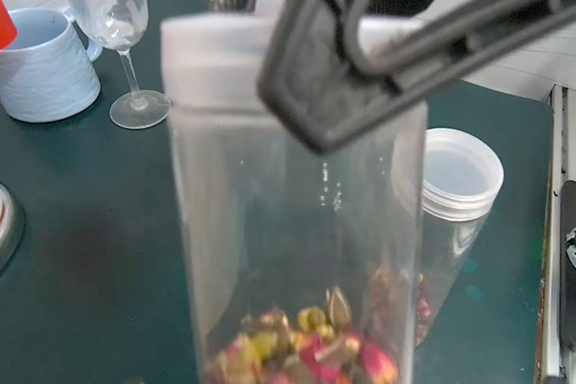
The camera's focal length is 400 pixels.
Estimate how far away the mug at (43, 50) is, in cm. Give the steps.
Physical size ≈ 12.3 cm
Opposite edges: (40, 122), (45, 9)
Size in pixels = √((45 - 40)² + (122 - 9)²) = 113 px
Depth = focal length · physical size / size in pixels = 400 · 12.3 / 113 = 43.5 cm
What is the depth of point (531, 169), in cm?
49.4
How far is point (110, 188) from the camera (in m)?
0.410
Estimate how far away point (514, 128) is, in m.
0.547
